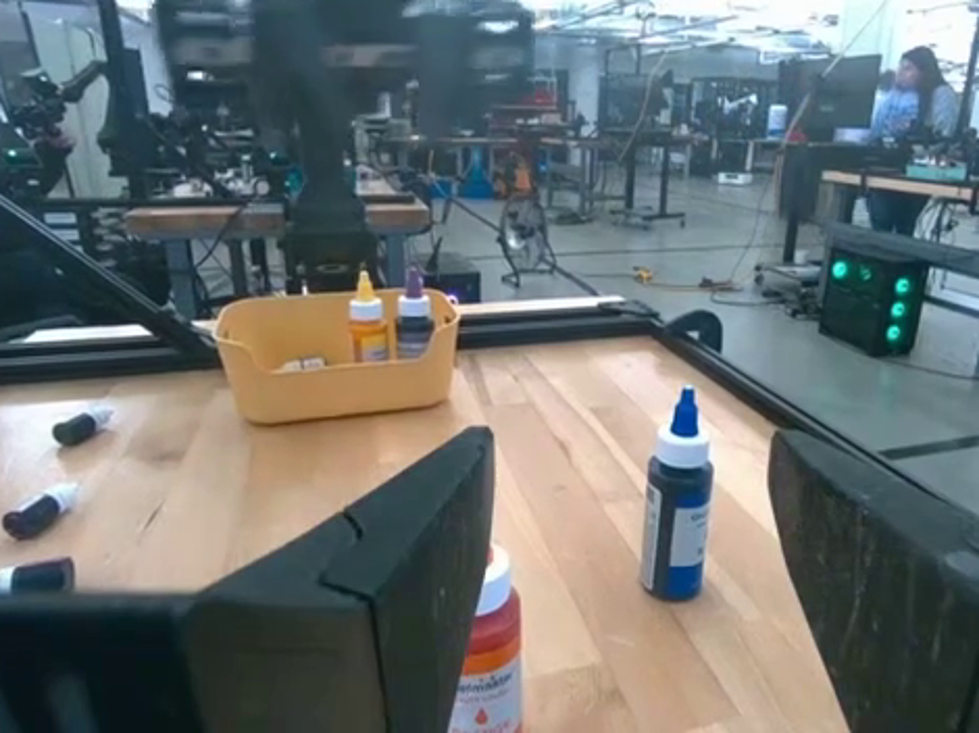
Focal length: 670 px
Would you mind estimating how wide the blue bottle located at 678,513 is? Answer in cm. No need to be exact. Return JSON.
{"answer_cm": 3}
How far away from the viewer does the blue bottle located at 678,513 sit? Answer in cm. No need to be exact. Return JSON.
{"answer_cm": 36}
How long is the blue bottle located at 678,513 at its longest point? Answer in cm. No need to be exact. Return JSON.
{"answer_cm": 12}
